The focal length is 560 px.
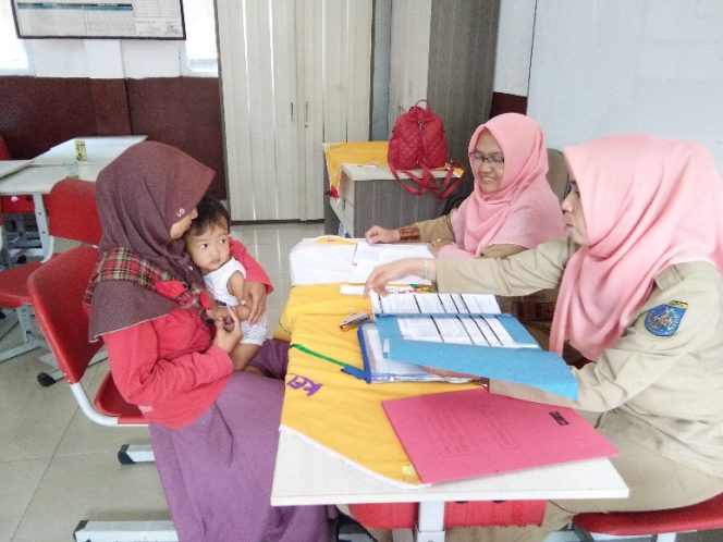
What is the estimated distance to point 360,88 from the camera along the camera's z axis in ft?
15.1

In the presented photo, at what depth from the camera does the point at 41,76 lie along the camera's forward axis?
474cm

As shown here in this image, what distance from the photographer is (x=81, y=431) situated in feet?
7.29

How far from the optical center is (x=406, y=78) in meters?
3.74

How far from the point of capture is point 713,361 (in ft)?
3.66

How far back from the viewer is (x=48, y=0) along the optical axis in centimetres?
449

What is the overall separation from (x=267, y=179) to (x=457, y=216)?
2.94m

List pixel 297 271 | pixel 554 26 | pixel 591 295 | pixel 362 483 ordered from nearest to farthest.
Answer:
pixel 362 483 → pixel 591 295 → pixel 297 271 → pixel 554 26

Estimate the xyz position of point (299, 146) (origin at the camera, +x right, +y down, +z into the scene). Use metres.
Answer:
(-0.51, -1.04, 4.70)

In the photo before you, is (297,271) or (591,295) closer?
(591,295)

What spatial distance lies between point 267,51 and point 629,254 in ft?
12.9

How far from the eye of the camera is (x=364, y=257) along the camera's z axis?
1.79 m

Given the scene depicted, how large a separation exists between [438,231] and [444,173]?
2.89 feet

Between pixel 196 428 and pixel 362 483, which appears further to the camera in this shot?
pixel 196 428

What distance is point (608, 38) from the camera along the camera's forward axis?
215 cm

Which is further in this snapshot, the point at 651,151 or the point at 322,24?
the point at 322,24

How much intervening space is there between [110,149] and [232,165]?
1005 mm

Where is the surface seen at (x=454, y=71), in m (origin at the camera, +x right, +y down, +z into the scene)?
(0.53, -1.14, 3.21)

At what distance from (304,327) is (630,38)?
1614 millimetres

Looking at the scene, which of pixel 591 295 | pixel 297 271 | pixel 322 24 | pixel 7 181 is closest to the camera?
pixel 591 295

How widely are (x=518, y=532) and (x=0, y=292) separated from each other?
227 cm

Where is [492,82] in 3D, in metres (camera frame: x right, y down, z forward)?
(0.75, -1.09, 3.23)

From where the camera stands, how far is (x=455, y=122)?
3.32 m
